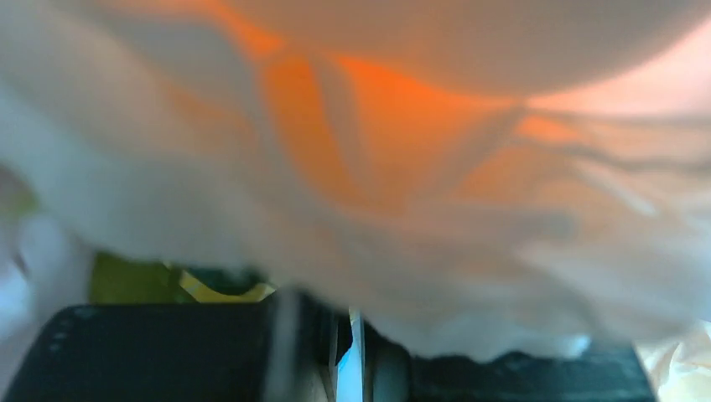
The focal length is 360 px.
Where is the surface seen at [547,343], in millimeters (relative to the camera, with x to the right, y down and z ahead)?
(17, 13, 32)

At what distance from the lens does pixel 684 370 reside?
375mm

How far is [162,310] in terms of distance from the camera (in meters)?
0.04

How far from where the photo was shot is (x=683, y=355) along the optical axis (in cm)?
37.6

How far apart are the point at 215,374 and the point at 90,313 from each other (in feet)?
0.05

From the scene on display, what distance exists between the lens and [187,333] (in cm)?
3.4

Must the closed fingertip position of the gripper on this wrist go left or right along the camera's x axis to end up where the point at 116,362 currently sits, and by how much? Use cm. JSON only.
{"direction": "left", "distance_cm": 1.8}

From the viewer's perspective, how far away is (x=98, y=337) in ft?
0.11

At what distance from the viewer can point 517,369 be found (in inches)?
1.21

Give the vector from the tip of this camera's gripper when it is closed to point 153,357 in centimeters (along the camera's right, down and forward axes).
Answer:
(-1.5, -0.5, -11.7)

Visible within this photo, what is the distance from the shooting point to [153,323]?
3.5 cm

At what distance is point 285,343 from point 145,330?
18 mm

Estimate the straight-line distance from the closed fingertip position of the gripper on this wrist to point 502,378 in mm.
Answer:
120

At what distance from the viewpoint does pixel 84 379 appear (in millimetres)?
31

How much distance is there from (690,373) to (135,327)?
52.9cm

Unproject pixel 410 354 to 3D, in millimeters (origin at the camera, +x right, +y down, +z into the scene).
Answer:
(7, 19, 45)

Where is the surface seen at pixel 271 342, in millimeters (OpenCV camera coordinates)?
(-10, 17, 45)

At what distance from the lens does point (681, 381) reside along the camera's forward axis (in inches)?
14.83

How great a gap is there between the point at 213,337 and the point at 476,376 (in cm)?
2.3

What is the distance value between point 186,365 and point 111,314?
1.0 cm
